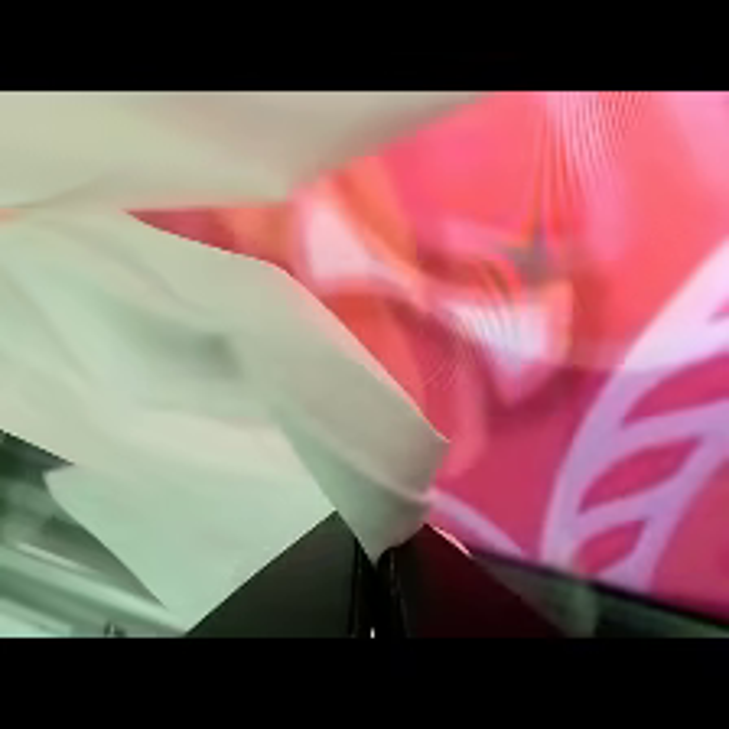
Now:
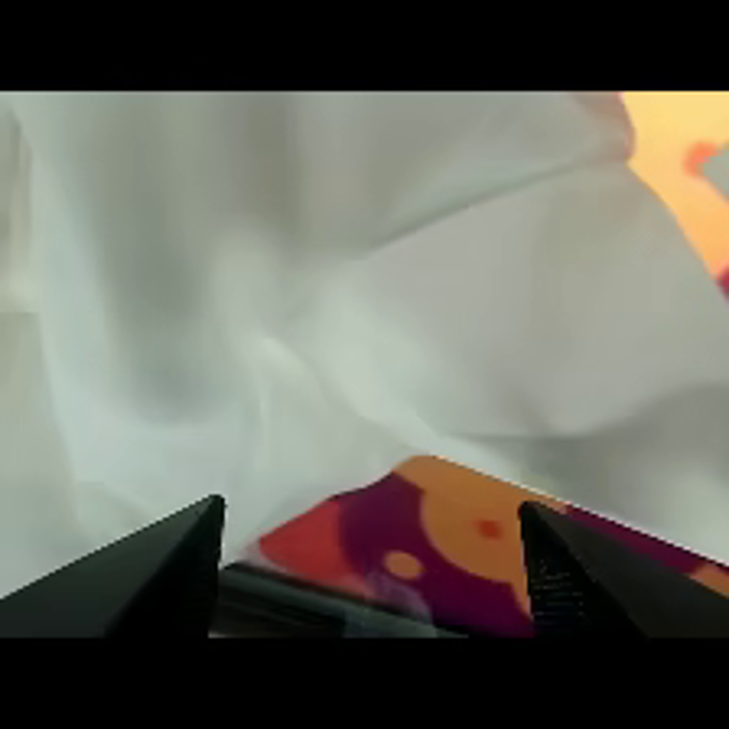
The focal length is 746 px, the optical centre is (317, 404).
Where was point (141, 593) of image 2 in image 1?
on the gripper
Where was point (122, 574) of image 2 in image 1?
on the gripper
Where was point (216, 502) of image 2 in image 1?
on the gripper
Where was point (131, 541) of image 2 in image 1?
on the gripper
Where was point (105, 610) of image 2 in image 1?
on the gripper
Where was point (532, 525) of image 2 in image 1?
on the gripper
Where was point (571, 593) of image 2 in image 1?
on the gripper
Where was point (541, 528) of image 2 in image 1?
on the gripper
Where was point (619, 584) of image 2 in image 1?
on the gripper
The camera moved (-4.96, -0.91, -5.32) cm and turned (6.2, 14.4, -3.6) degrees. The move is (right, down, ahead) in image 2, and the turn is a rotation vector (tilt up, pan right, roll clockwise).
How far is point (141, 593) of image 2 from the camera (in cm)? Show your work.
Match in image 1: it moves with the camera, so can't triangulate
Depth by eye ~ 12.2 cm
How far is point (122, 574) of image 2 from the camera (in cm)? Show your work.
Match in image 1: it moves with the camera, so can't triangulate
Depth by eye ~ 12.1 cm
